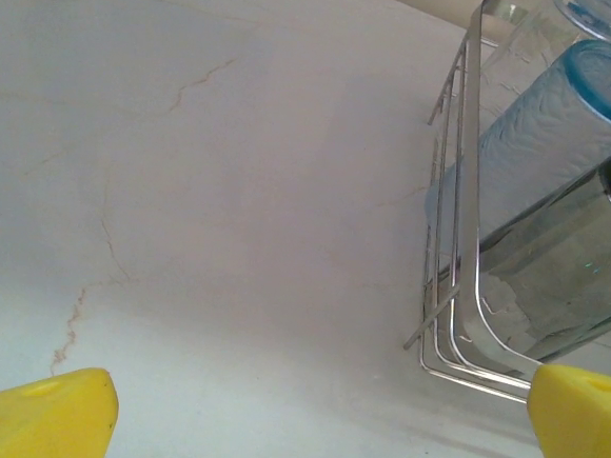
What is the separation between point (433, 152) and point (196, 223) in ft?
0.753

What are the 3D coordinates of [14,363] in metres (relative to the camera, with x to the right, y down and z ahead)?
(-0.154, 0.071, 0.220)

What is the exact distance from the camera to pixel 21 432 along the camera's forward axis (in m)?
0.067

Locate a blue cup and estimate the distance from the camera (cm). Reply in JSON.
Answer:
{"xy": [546, 131], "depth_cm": 21.7}

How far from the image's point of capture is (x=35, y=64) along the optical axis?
32.5cm

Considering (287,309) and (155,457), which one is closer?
(155,457)

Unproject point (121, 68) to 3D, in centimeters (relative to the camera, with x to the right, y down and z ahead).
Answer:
(-15.2, -13.2, 34.4)

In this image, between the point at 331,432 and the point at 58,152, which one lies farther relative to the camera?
the point at 58,152

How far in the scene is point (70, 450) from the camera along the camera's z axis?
7.9 cm

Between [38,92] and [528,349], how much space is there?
1.218ft

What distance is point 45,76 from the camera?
0.321 m

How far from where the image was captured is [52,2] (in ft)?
1.195

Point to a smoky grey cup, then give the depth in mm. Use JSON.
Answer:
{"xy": [567, 266], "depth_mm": 179}

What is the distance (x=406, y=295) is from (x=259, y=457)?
5.76 inches

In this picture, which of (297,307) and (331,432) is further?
(297,307)

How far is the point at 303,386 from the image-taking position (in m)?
0.250

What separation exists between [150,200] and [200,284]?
0.072 meters

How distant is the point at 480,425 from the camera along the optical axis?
26.5 cm

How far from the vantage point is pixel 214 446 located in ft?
0.730
